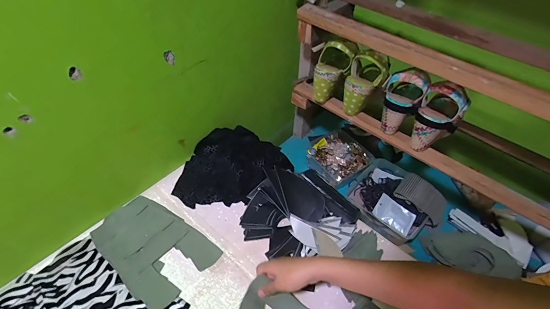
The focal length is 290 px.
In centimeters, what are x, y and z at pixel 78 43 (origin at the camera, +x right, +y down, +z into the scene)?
(-28.2, -15.9, 42.8)

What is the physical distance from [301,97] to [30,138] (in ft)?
1.842

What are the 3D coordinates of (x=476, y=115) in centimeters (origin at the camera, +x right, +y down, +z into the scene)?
(57.4, -11.2, 79.0)

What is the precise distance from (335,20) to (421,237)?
0.576m

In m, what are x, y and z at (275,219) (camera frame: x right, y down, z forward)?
(0.003, 0.136, 0.602)

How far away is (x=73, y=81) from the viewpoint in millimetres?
439

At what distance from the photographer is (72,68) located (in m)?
0.431

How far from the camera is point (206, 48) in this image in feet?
1.986

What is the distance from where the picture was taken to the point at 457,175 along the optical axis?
57.2 centimetres

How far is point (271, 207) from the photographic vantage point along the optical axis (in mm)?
607

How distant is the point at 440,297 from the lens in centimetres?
34.0

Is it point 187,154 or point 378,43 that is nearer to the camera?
point 378,43

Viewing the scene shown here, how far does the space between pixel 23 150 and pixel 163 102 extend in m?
0.224

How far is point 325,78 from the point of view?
2.137ft

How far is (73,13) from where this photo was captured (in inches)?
16.14

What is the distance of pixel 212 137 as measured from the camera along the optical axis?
72.1 centimetres

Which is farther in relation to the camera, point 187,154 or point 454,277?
point 187,154

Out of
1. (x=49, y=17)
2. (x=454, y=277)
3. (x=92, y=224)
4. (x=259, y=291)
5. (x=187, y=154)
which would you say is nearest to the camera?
(x=454, y=277)

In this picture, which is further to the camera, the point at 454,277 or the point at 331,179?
the point at 331,179

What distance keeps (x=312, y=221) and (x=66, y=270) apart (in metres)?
0.464

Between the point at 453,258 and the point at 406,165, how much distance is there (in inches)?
11.66

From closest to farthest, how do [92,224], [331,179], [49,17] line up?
[49,17] < [92,224] < [331,179]

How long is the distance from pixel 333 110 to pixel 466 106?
287 millimetres
